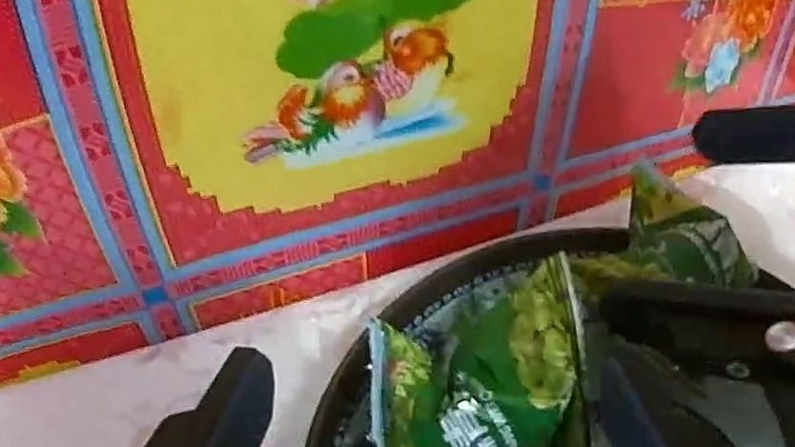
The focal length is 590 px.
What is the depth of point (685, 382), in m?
0.158
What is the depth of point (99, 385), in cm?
15.1
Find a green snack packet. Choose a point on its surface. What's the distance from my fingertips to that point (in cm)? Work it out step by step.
Where the fingertips would meet: pixel (432, 357), depth ≈ 13.1 cm
Green snack packet: pixel (459, 436), depth ≈ 11.7 cm
Forward = object depth - fingertip depth = 11.7 - 13.1 = -1.4 cm
Right of the fingertips ≈ 0.6 cm
Down from the fingertips ≈ 1.4 cm
Distance = √(forward² + right² + down²) = √((-1.4)² + 0.6² + 1.4²) = 2.1 cm
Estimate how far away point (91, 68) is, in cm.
12.0
